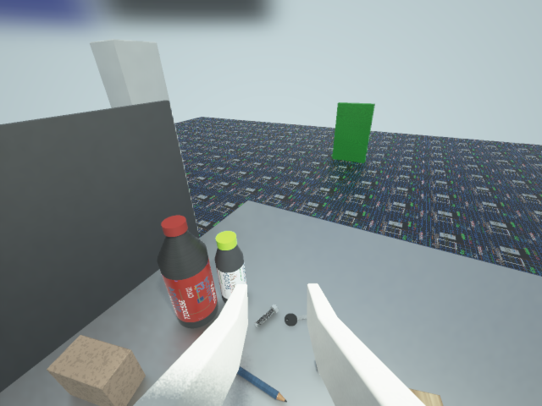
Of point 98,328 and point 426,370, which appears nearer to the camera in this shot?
point 426,370

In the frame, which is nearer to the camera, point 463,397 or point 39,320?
point 463,397

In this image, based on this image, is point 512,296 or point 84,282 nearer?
point 512,296

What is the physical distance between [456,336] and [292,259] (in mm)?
276

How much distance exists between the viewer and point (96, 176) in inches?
22.75

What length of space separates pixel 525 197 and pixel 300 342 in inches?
108.26

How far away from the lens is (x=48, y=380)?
0.308 metres

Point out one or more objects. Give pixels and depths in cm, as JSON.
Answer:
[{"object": "key", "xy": [294, 319], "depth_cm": 36.9}, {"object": "bolt", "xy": [268, 314], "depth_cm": 37.1}, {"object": "pencil", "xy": [261, 384], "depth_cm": 29.0}, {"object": "box", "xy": [98, 372], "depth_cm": 25.9}, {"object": "bottle", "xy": [187, 274], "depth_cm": 31.2}]

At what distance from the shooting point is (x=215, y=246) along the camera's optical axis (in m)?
0.530

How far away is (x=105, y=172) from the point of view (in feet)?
1.951

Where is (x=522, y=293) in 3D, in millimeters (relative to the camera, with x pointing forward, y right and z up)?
(400, 420, -152)

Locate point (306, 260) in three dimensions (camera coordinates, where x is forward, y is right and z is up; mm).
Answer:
(482, 73, -117)

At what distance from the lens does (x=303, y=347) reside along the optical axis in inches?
13.18

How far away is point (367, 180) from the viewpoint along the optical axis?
8.004 ft

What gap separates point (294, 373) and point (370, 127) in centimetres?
279.4

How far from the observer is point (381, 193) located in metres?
2.193

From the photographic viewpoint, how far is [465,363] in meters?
0.311

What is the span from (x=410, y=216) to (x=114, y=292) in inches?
75.52
